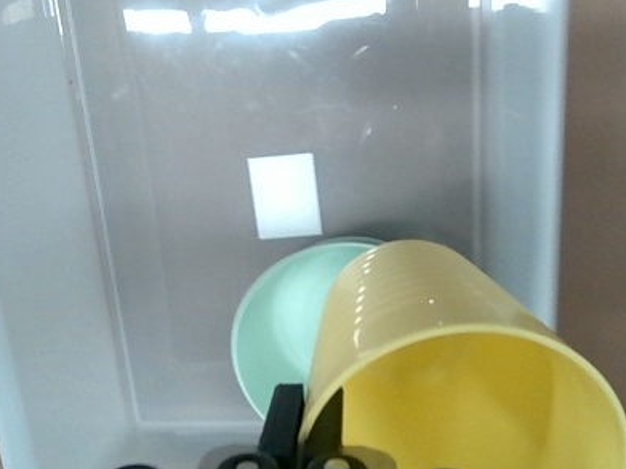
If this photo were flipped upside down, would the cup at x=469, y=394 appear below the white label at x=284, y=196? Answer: No.
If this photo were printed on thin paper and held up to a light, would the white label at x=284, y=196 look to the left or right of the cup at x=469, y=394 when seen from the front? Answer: Left.
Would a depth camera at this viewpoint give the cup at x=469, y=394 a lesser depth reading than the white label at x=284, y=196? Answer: Yes.
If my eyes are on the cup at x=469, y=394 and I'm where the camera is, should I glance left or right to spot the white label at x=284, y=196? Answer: Left.
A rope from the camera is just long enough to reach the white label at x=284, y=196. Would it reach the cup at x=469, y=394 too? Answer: Yes.
